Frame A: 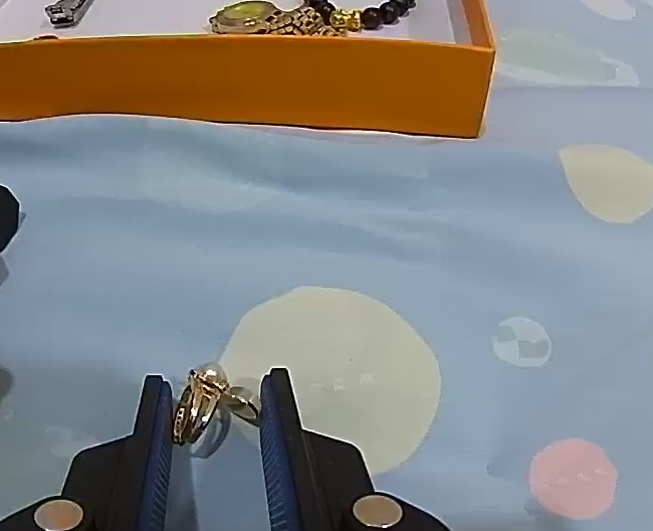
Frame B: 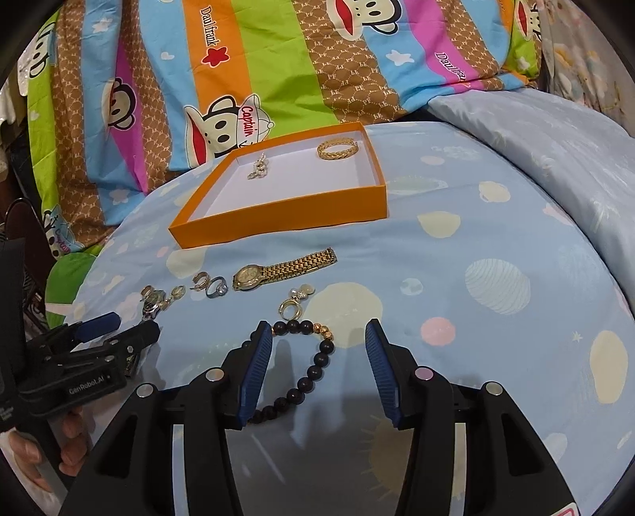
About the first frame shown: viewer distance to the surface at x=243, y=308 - 14.5 cm
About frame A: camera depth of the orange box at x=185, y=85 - 17.4 cm
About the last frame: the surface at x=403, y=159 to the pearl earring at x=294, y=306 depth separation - 10.5 cm
